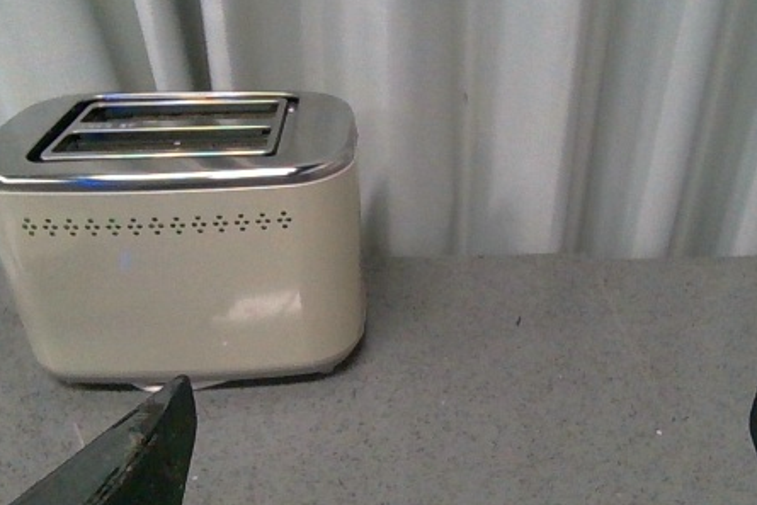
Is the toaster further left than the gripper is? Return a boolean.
true
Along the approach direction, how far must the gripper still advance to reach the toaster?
30 centimetres
